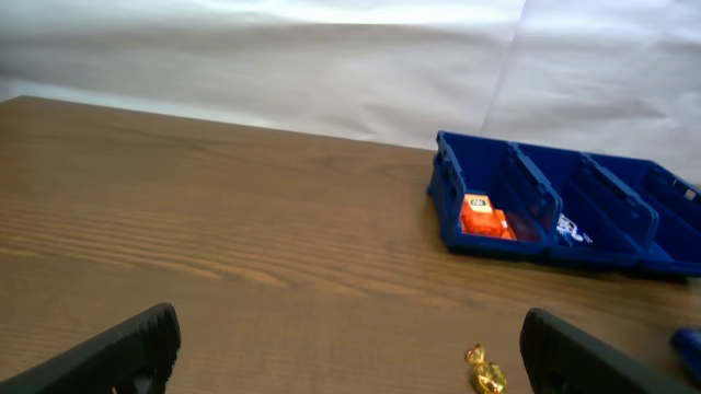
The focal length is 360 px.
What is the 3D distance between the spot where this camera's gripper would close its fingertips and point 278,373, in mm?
185

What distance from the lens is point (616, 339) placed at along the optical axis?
31.1 cm

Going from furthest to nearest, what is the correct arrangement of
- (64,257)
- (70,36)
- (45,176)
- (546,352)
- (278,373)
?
(70,36), (45,176), (64,257), (278,373), (546,352)

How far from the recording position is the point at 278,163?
1.692ft

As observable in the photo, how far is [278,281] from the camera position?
32.5cm

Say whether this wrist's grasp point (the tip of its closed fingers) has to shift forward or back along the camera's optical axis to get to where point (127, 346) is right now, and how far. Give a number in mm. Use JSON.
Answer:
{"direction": "back", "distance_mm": 17}

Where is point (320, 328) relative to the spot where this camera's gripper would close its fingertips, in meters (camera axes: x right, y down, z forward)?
(-0.018, 0.071, 0.192)

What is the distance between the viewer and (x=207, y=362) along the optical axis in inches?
9.95

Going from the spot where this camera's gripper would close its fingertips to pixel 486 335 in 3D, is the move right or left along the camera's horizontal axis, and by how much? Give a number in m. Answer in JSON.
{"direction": "right", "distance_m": 0.122}

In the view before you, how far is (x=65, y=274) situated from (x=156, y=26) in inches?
16.00

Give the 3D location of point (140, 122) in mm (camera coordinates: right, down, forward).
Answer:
(-332, -125, 580)

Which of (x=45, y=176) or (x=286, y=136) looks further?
(x=286, y=136)

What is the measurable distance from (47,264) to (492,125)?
59.3 cm

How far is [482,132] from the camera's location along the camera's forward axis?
580 millimetres

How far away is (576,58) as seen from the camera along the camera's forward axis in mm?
512

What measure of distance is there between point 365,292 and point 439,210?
0.15 m

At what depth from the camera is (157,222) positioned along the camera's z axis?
1.228 feet

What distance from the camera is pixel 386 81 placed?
0.55 metres

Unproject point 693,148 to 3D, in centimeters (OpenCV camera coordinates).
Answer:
(58.0, -8.2, 58.3)

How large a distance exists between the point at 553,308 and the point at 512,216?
0.11 m

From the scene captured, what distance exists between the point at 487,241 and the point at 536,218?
5.9 cm

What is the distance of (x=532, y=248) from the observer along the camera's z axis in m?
0.36

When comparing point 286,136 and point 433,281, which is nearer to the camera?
point 433,281

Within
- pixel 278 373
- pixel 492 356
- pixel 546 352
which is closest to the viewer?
pixel 546 352

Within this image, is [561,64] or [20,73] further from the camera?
[20,73]

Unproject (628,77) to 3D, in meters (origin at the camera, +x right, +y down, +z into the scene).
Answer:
(0.425, -0.180, 0.524)

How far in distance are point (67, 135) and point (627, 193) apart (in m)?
0.72
